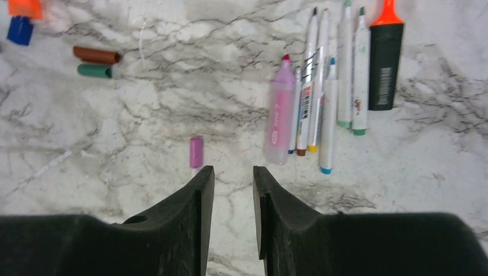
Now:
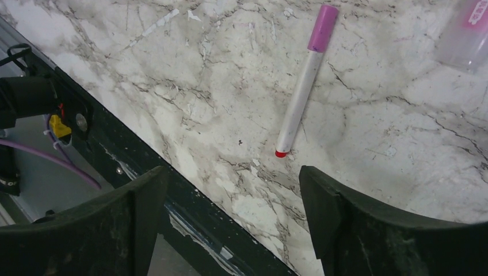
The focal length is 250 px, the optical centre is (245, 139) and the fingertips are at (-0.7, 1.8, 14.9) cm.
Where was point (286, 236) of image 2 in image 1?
out of view
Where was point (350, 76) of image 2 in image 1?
[223, 176]
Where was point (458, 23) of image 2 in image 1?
[268, 141]
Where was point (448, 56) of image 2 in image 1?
[270, 159]
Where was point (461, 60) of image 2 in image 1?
[276, 161]
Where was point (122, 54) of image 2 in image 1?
[10, 197]
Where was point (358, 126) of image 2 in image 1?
[240, 205]
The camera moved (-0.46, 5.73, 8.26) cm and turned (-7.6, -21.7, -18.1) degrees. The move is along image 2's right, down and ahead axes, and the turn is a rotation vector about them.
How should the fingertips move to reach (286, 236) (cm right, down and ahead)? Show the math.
In image 1: out of view, so can't triangulate
Depth by eye ≈ 25.4 cm
Right of the camera = (x - centre x) * depth / focal length = (286 - 245) * 25.4 / 250 = 4.2 cm
Down from the camera = (y - centre y) * depth / focal length = (236 - 139) * 25.4 / 250 = 9.9 cm
Offset = (right, down, depth) - fingertips = (4.2, 9.9, 25.4) - (-0.7, 1.8, 14.9) = (4.9, 8.1, 10.5) cm
Between the fingers? no
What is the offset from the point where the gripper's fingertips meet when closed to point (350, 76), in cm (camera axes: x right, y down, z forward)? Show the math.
In image 1: (223, 176)
Lens distortion: small
With the camera's turn undone = (223, 176) rotated by (7.6, 21.7, 18.1) degrees = (313, 150)
Shift in y = 150 - 76 = 74 px
Pixels from centre = 150 - 139 = 11 px
Depth = (focal length * move down - pixels from centre * move ahead) / shift = (250 * 5.73 - 11 * 8.26) / 74 = (1432.5 - 90.86) / 74 = 1341.64 / 74 = 18.1 cm
Right of the camera = (x - centre x) * depth / focal length = (350 - 245) * 18.1 / 250 = 7.6 cm
Down from the camera = (y - centre y) * depth / focal length = (76 - 139) * 18.1 / 250 = -4.6 cm
Offset = (right, down, depth) - fingertips = (7.6, -4.6, 18.1) - (-0.7, 1.8, 14.9) = (8.3, -6.4, 3.2) cm
Between the fingers? no
